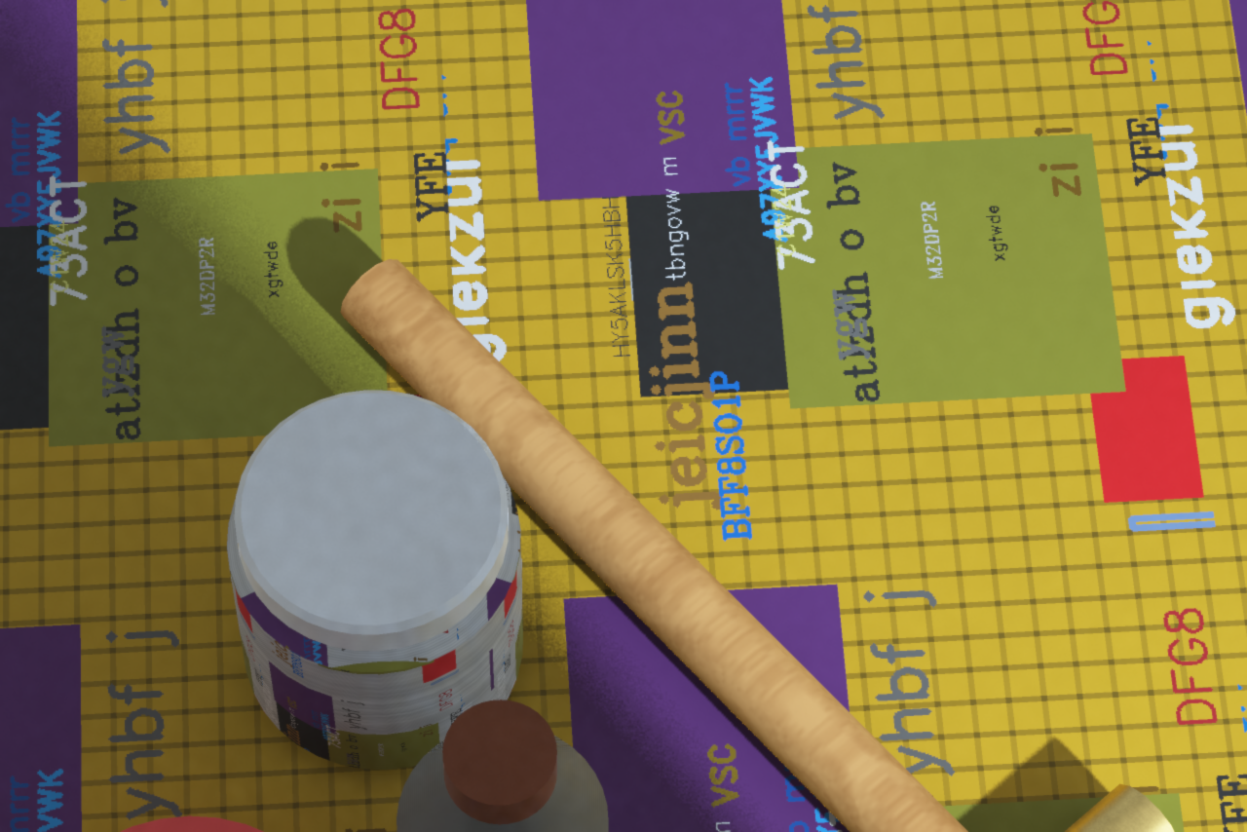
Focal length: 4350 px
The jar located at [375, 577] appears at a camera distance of 1.22 m.
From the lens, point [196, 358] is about 1.36 m away.
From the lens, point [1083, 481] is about 1.35 m away.
